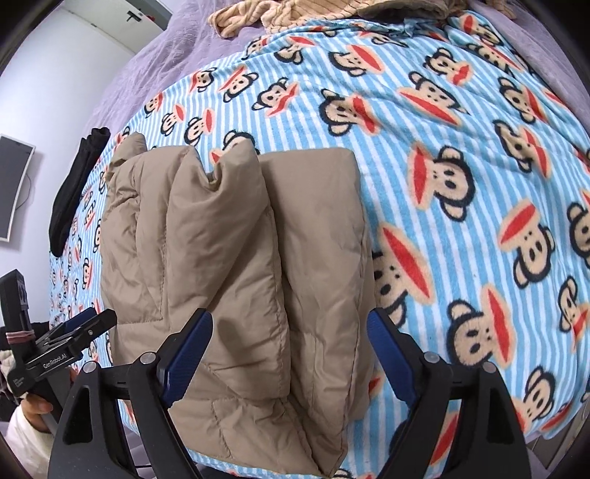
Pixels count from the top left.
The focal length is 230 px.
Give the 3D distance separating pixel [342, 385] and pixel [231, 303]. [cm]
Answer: 8.6
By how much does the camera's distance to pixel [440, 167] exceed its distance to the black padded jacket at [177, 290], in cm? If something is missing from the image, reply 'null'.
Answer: null
